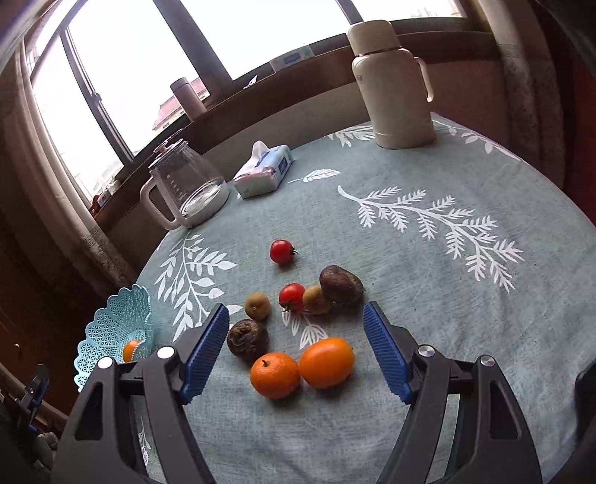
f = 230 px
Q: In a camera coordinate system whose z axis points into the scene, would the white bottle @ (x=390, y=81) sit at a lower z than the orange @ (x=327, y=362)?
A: No.
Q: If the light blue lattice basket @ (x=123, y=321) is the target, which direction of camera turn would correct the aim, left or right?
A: Left.
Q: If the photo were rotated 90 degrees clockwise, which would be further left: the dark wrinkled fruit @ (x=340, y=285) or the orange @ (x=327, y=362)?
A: The orange.
